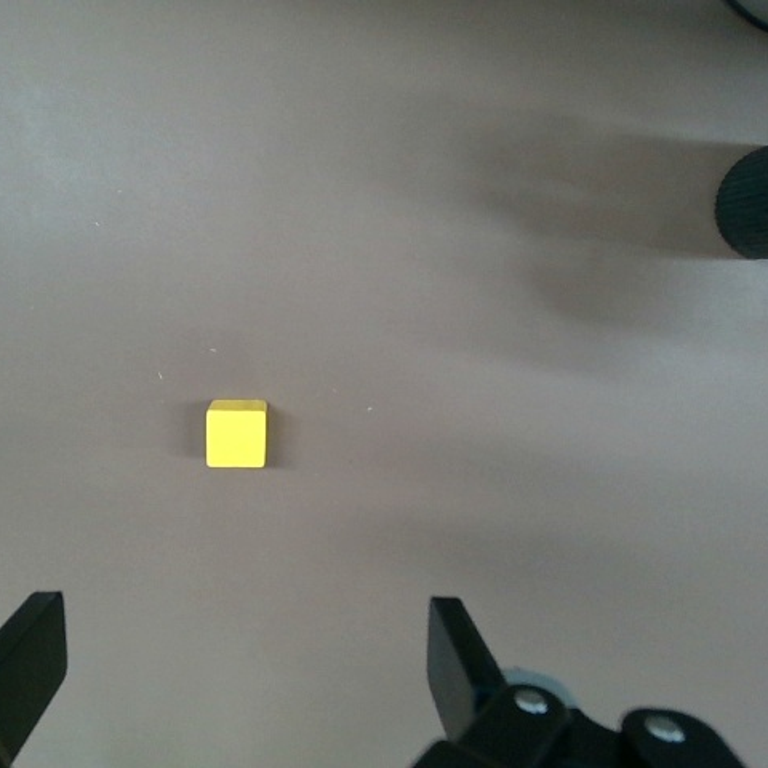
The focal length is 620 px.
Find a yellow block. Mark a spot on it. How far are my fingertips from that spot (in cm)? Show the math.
Where the fingertips would meet: at (252, 612), depth ≈ 16.4 cm
Yellow block: at (236, 434), depth ≈ 52.1 cm
Forward = object depth − fingertip depth = 52.1 − 16.4 = 35.7 cm
Right of the fingertips ≈ -3.8 cm
Down from the fingertips ≈ -2.0 cm
Straight-line distance = √(forward² + right² + down²) = √(35.7² + (-3.8)² + (-2.0)²) = 36.0 cm
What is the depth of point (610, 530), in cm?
58.7
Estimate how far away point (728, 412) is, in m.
0.566
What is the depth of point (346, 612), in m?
0.604
